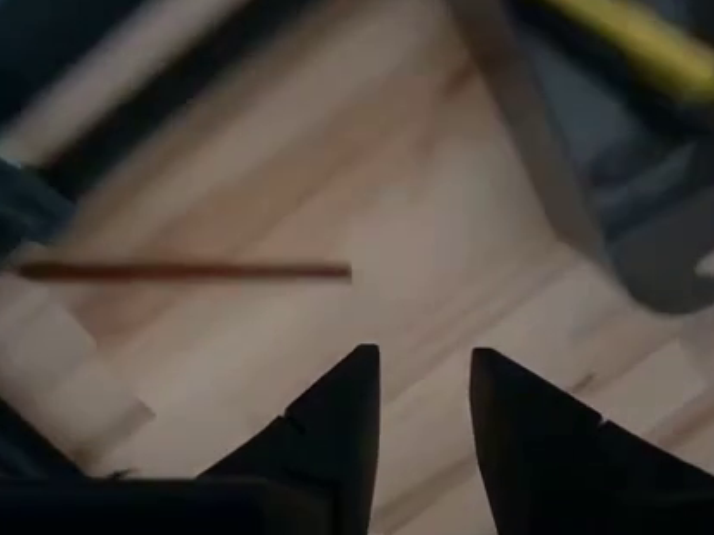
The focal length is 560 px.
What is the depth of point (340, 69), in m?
0.262
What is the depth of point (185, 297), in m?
0.284
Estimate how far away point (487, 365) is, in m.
0.098
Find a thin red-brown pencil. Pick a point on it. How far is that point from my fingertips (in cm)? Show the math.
Where the fingertips would meet: pixel (434, 379), depth ≈ 11.0 cm
Thin red-brown pencil: pixel (180, 271), depth ≈ 28.0 cm
Ahead = object depth − fingertip depth = 28.0 − 11.0 = 17.0 cm
Right of the fingertips ≈ -11.2 cm
Down from the fingertips ≈ -2.4 cm
Straight-line distance = √(ahead² + right² + down²) = √(17.0² + (-11.2)² + (-2.4)²) = 20.5 cm
